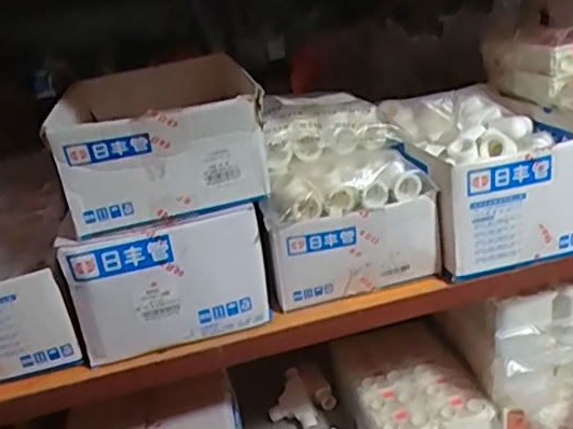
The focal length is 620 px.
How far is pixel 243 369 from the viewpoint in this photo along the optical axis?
984 millimetres

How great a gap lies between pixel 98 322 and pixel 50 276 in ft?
0.223

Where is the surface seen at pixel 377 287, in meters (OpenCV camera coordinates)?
(0.106, 0.085, 0.717)

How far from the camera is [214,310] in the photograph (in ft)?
2.135

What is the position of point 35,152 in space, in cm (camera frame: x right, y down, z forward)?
(-31.0, -7.7, 77.6)

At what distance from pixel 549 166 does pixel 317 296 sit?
29.3cm

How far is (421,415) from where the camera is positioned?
833 mm

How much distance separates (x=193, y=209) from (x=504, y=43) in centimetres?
49.7

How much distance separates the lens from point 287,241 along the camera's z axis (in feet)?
2.135

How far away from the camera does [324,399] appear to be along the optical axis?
39.53 inches

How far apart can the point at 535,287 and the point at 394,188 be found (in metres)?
0.244

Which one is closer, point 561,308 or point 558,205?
point 558,205

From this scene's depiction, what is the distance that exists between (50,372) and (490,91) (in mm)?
673

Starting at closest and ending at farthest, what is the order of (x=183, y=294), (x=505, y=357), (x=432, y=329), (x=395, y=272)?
(x=183, y=294)
(x=395, y=272)
(x=505, y=357)
(x=432, y=329)

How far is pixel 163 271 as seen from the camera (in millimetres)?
618

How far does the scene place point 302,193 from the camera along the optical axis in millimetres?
644

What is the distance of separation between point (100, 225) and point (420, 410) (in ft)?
1.674

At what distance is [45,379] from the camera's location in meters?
0.634

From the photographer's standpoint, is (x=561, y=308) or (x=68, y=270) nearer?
(x=68, y=270)

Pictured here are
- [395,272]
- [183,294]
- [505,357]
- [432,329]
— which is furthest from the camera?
[432,329]

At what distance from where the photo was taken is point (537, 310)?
0.769m

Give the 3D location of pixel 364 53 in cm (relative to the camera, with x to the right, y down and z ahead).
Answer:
(13.3, -27.7, 105.3)

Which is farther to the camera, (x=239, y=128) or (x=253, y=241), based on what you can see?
(x=253, y=241)
